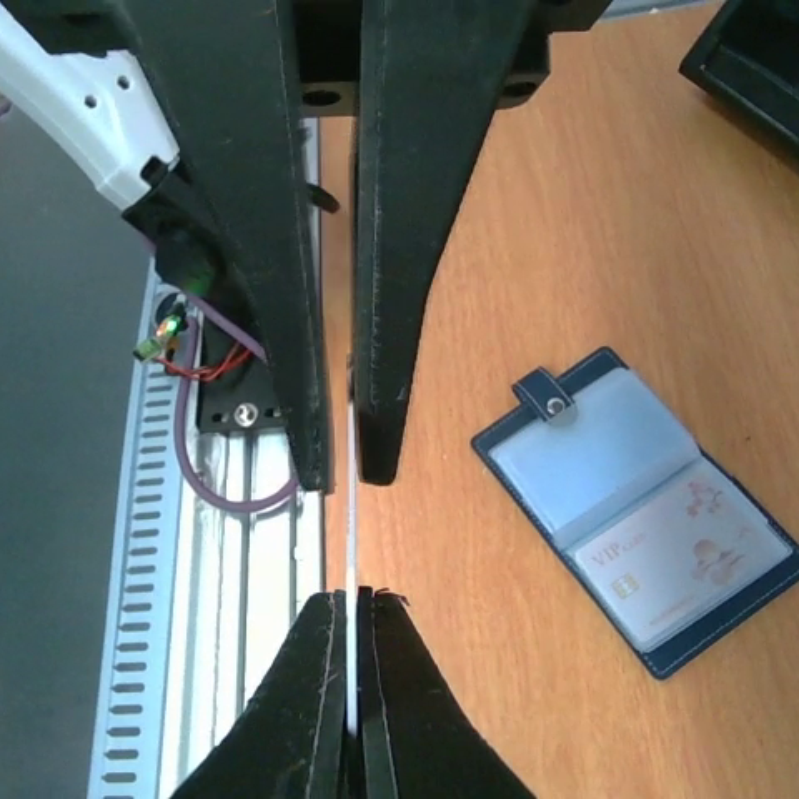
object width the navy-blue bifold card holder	9.8cm
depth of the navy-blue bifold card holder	34.0cm
